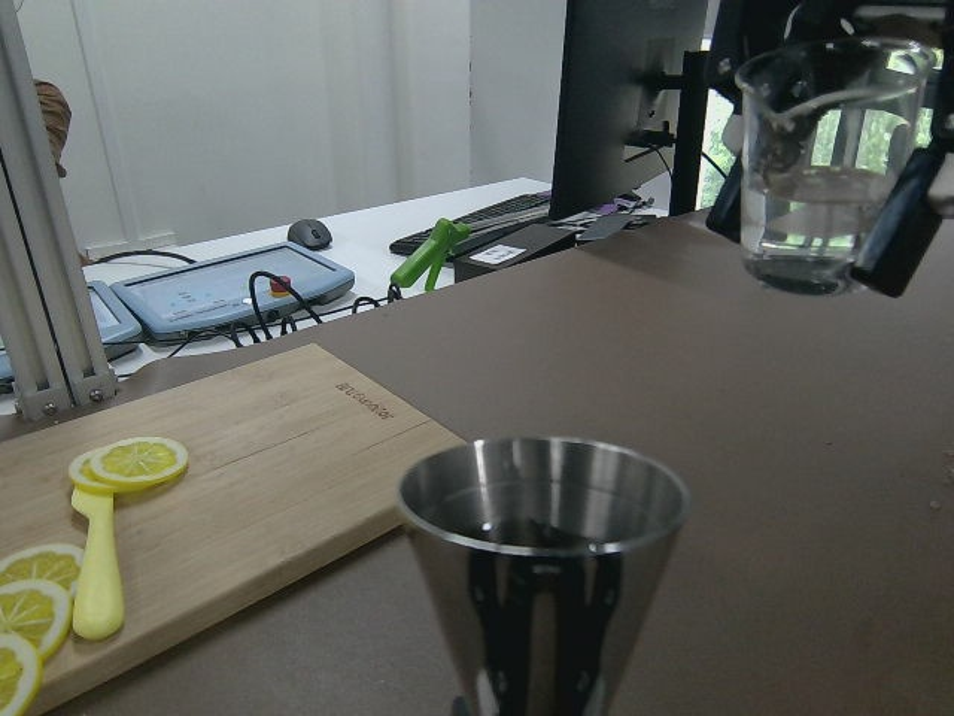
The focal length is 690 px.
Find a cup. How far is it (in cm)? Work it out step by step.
Pixel: (829, 108)
Opposite edges: (835, 41), (835, 293)
Apparent size = 293 - 41 = 252 px
Physical size ≈ 6.8 cm
Depth = focal length * physical size / apparent size = 690 * 6.8 / 252 = 18.6 cm
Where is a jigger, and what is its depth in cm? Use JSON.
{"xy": [541, 536], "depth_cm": 13.3}
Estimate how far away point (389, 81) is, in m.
2.56
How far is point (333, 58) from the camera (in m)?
2.62
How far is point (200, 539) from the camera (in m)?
0.39
